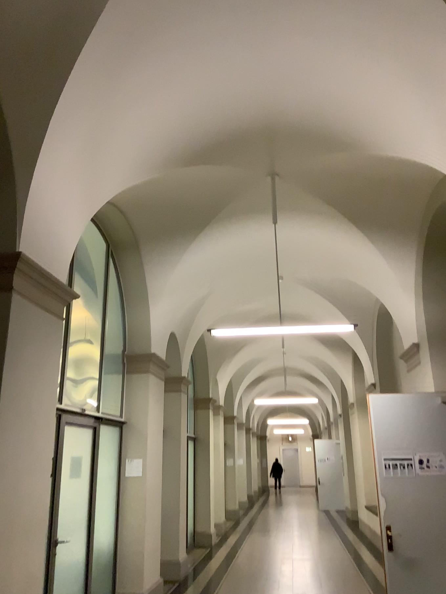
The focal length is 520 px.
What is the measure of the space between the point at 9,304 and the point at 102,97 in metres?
1.64

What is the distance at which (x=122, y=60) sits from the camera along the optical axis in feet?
12.0

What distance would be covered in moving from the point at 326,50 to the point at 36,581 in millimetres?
4243

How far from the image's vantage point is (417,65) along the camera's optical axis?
3.63 m

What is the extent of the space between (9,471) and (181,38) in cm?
317

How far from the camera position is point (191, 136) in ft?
15.8

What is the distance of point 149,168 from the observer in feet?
16.3

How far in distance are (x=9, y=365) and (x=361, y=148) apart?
3.56 metres

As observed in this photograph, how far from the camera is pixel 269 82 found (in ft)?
14.2

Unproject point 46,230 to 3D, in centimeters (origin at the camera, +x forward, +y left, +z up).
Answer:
(386, 131, 49)

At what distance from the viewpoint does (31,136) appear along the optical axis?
3.52 m

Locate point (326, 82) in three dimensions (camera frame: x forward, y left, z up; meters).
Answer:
(4.20, -0.83, 1.72)

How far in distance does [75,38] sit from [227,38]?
113 cm

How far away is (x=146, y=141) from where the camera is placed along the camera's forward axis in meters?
4.52

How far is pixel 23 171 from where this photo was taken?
11.6ft

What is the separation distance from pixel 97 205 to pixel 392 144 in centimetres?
263

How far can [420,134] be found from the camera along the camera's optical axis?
4.17 m

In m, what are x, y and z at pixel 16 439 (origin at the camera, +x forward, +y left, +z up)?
(3.51, 1.38, -0.95)
